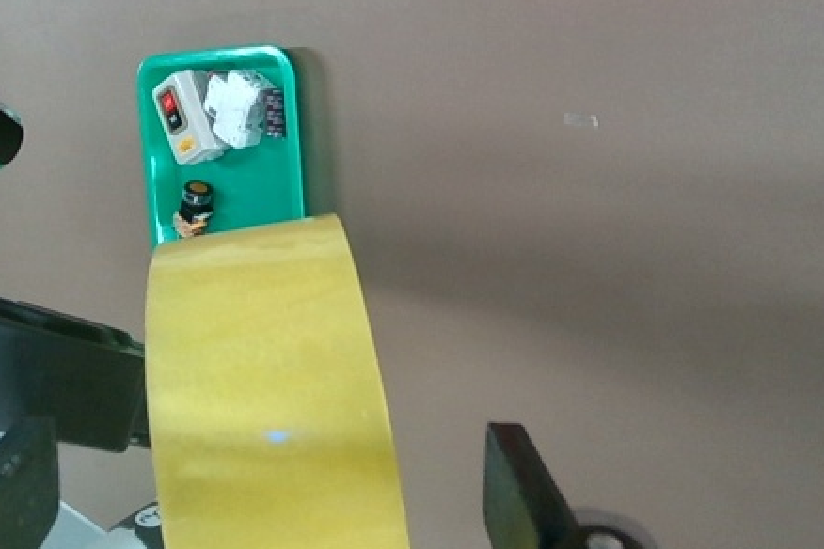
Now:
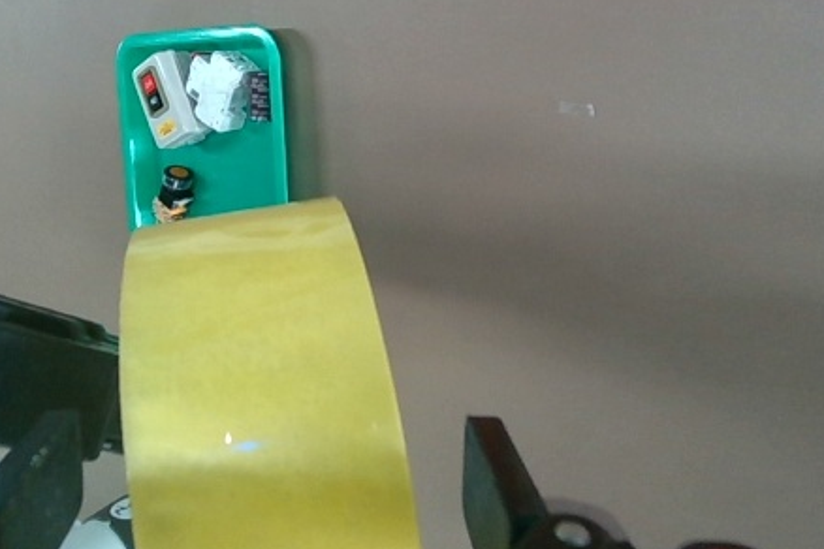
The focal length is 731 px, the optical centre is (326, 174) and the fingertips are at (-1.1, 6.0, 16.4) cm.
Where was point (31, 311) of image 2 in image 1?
[64, 319]
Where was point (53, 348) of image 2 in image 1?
[86, 352]
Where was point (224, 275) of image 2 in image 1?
[236, 284]
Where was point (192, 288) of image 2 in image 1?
[208, 296]
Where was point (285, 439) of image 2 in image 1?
[287, 425]
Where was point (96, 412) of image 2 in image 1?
[124, 409]
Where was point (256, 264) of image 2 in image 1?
[263, 274]
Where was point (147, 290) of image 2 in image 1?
[169, 298]
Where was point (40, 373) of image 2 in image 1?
[75, 373]
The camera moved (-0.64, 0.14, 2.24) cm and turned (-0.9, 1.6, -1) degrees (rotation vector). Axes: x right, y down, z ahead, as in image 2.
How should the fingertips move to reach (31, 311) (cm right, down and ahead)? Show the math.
Same point in image 1: (64, 319)
Lens distortion: small
Corrected for the turn = (64, 319) rotated by (0.9, -1.6, 1) degrees = (39, 304)
Parallax in x = 39 - 31 = 8 px, too small to triangulate
Estimated depth ≈ 21.6 cm
Right of the camera = (x - centre x) * depth / focal length = (31 - 326) * 21.6 / 731 = -8.7 cm
Down from the camera = (y - centre y) * depth / focal length = (311 - 174) * 21.6 / 731 = 4.0 cm
Offset = (right, down, depth) - fingertips = (-8.7, 4.0, 21.6) - (-1.1, 6.0, 16.4) = (-7.6, -2.0, 5.2) cm
Between the fingers? no
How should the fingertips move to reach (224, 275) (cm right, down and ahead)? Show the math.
Same point in image 1: (236, 284)
Lens distortion: small, but the shift is too small to rely on once the turn is undone
Estimated depth ≈ 14.9 cm
Right of the camera = (x - centre x) * depth / focal length = (224 - 326) * 14.9 / 731 = -2.1 cm
Down from the camera = (y - centre y) * depth / focal length = (275 - 174) * 14.9 / 731 = 2.1 cm
Offset = (right, down, depth) - fingertips = (-2.1, 2.1, 14.9) - (-1.1, 6.0, 16.4) = (-1.0, -3.9, -1.5) cm
Between the fingers? no
